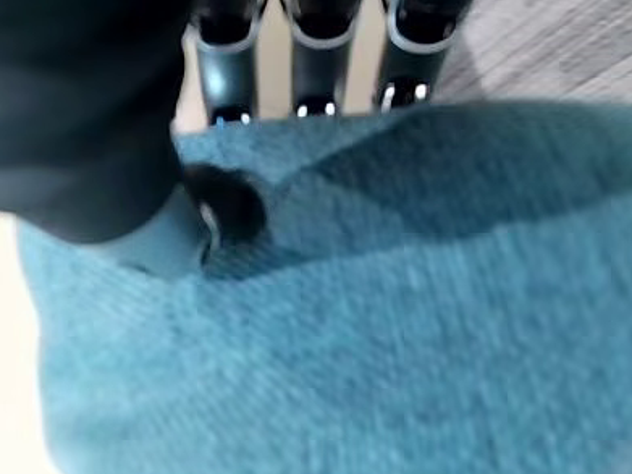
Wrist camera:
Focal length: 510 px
What's the distance from my viewpoint to pixel (x=165, y=107), in millimetres? Roughly is fine. Return JSON.
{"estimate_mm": 68}

Please tell me the depth of pixel (x=123, y=304) as seen from the camera. Use millimetres. Roughly is fine. Return JSON.
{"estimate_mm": 113}

Estimate the distance that separates pixel (x=506, y=403) and pixel (x=193, y=434). Use millimetres. Roughly is fine. Return JSON.
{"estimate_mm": 57}

How far is pixel (x=594, y=452) from where the picture was taken, in millimetres? Roughly is fine. Return JSON.
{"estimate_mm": 86}

What's the distance to pixel (x=193, y=434) from the camera position, in millimetres? Roughly is fine. Return JSON.
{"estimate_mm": 97}

